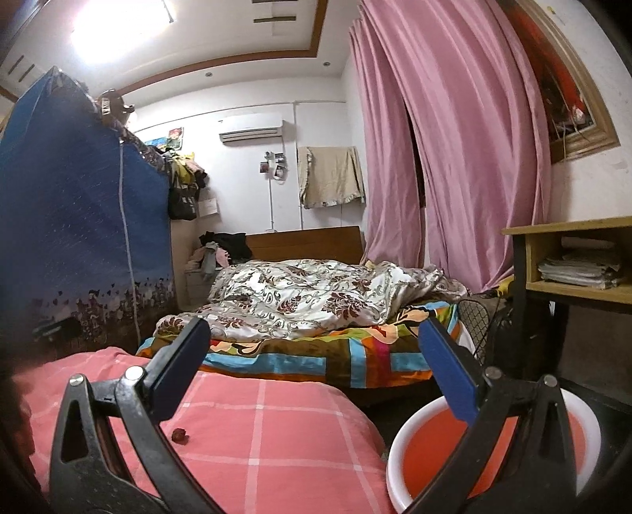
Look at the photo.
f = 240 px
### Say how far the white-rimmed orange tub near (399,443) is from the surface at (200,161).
My estimate is 3.222 m.

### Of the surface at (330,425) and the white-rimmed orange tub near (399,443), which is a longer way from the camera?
My answer is the surface at (330,425).

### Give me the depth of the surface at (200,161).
Depth: 2.702 m.

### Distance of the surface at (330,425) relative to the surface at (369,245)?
Just about 1.891 m.

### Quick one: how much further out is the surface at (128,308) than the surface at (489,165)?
Roughly 0.297 m.

